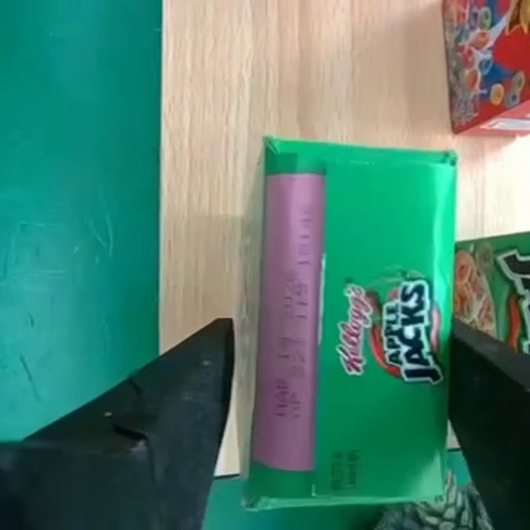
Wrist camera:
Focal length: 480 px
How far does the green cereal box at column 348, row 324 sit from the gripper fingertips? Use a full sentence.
The distance separating the green cereal box at column 348, row 324 from the fingertips is 1.0 inches.

